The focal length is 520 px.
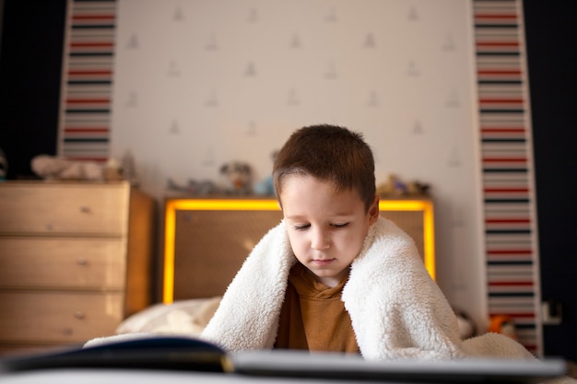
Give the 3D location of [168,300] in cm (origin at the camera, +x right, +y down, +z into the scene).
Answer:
(-71, 64, 306)

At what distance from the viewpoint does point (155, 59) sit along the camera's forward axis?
340 cm

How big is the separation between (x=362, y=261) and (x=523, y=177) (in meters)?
2.62

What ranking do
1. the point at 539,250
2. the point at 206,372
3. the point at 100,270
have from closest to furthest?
the point at 206,372, the point at 100,270, the point at 539,250

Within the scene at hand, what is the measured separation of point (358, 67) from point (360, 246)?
2535 mm

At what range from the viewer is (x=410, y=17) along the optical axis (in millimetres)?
3408

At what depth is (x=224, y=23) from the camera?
11.2 feet

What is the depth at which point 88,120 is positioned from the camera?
3.34 meters

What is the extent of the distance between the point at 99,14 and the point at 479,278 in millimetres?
2993

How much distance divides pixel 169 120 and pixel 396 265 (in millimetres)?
2642

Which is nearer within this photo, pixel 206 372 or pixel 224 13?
pixel 206 372

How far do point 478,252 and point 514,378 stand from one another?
121 inches

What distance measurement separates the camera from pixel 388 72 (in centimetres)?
338

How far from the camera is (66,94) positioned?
3.36 meters

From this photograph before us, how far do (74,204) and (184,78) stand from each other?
116 centimetres

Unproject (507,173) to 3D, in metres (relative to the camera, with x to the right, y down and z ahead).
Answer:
(1.39, -0.12, 3.28)

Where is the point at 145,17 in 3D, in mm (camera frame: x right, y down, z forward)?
(-947, -1157, 3414)

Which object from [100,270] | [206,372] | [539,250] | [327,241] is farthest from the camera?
[539,250]

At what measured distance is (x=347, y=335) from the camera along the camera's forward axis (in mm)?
1062

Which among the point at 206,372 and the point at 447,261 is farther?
the point at 447,261

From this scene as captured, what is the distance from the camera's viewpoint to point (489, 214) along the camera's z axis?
10.7 feet

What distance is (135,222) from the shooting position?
9.21 ft

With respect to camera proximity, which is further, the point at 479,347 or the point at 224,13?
the point at 224,13
